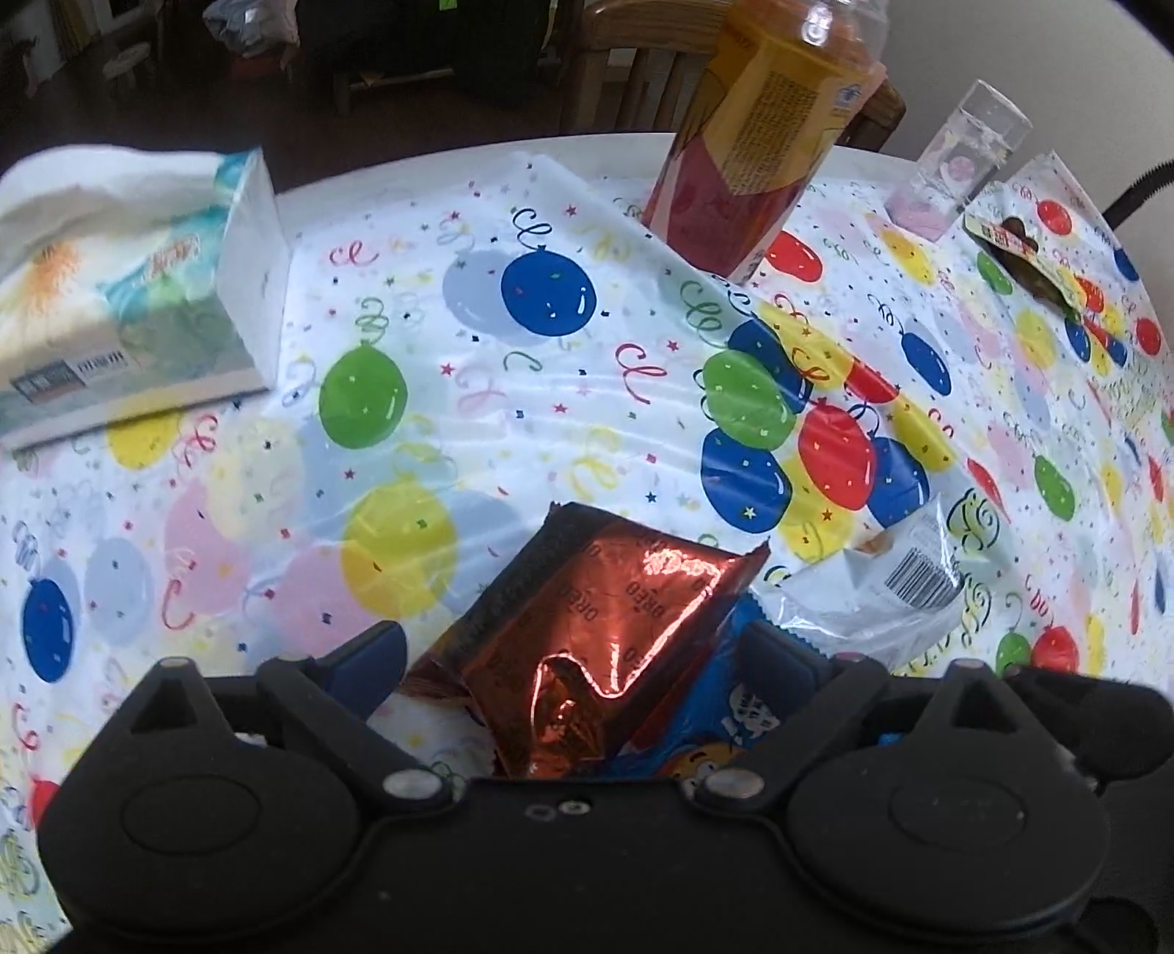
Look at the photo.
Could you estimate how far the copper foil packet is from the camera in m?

0.134

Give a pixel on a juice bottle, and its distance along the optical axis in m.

column 756, row 132, 0.175 m

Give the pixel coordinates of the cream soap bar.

not in this picture

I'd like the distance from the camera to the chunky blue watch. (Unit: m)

can't see any chunky blue watch

